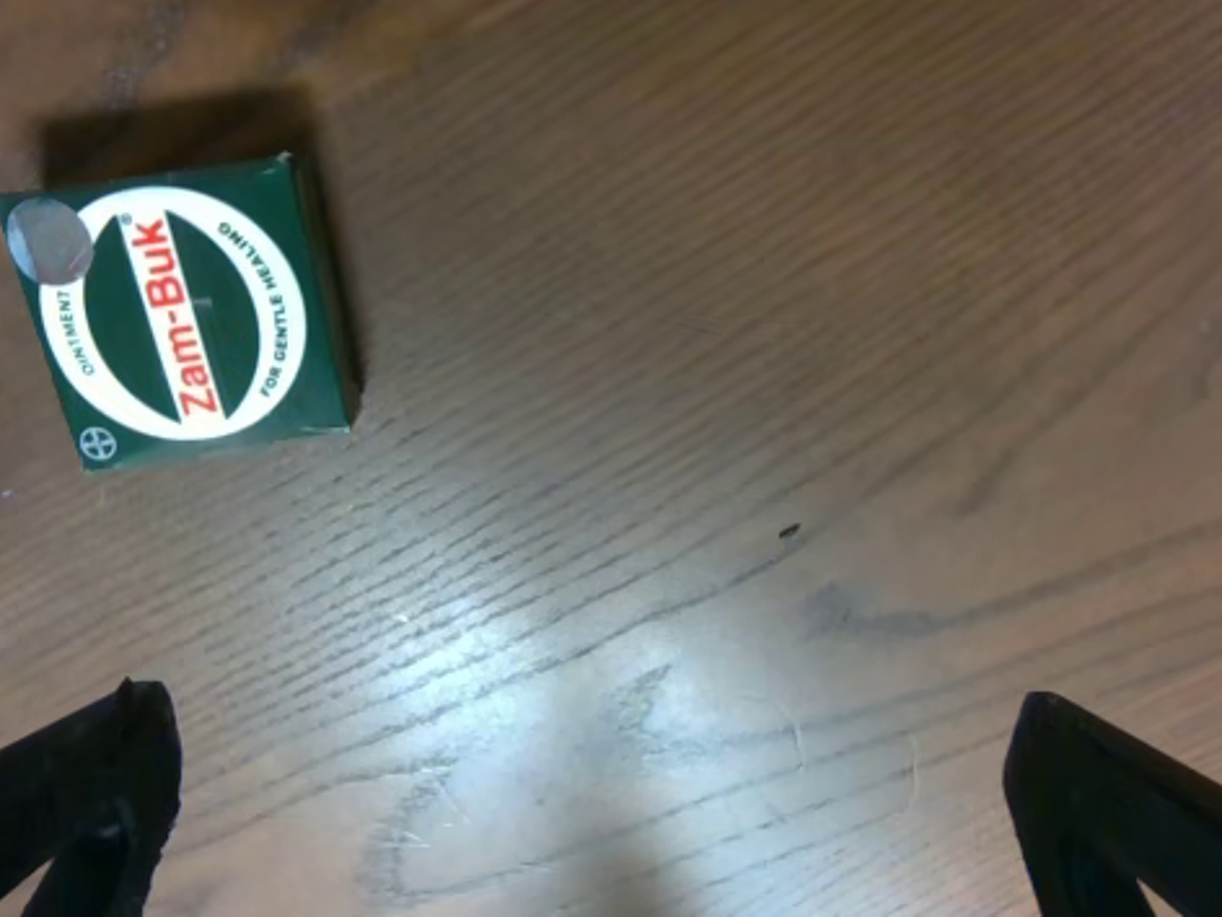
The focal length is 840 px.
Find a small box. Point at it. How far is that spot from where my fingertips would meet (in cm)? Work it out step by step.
Where the fingertips would meet: at (588, 755), depth ≈ 9.5 cm
Small box: at (187, 325), depth ≈ 18.2 cm
Ahead = object depth − fingertip depth = 18.2 − 9.5 = 8.7 cm
Right of the fingertips ≈ -8.7 cm
Down from the fingertips ≈ -6.1 cm
Straight-line distance = √(ahead² + right² + down²) = √(8.7² + (-8.7)² + (-6.1)²) = 13.7 cm
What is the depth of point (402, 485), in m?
0.230
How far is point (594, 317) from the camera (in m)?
0.220
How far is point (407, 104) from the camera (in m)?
0.198
